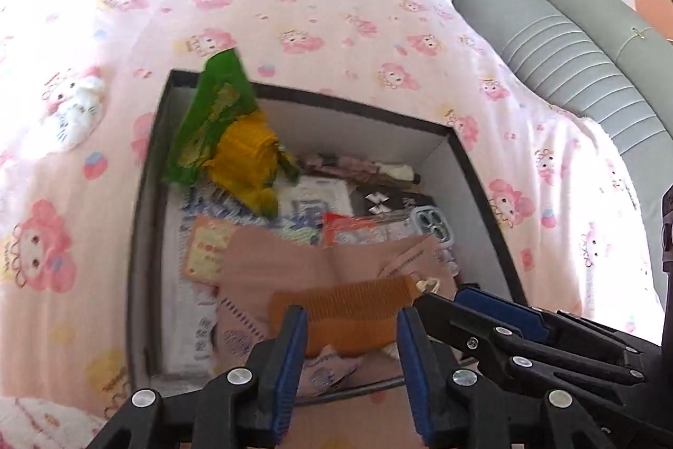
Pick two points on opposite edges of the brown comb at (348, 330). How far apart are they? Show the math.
True span ≈ 5.8 cm
Edge pixels: (342, 285), (352, 356)
Span in the image = √((352 − 342)² + (356 − 285)²) = 72 px
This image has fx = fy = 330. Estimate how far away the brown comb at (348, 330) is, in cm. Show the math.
Distance = focal length × true span / span in the image = 330 × 5.8 / 72 = 26.6 cm
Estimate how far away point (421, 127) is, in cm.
34.2
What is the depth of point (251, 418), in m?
0.071
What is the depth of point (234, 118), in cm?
25.7
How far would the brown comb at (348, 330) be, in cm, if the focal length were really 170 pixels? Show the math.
Distance = focal length × true span / span in the image = 170 × 5.8 / 72 = 13.7 cm
